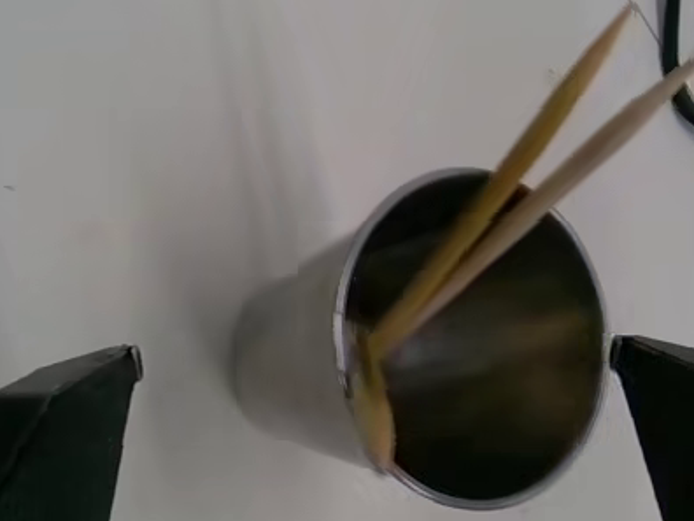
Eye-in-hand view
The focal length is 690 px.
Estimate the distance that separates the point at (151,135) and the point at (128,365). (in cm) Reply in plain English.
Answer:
distance from the point at (151,135) to the point at (128,365) is roughly 11.3 centimetres
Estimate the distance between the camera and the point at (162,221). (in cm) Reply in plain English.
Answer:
The estimated depth of the point at (162,221) from the camera is 19.4 centimetres.
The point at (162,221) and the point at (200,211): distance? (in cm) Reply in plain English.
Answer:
Measured in 3D, the distance from the point at (162,221) to the point at (200,211) is 1.2 centimetres.
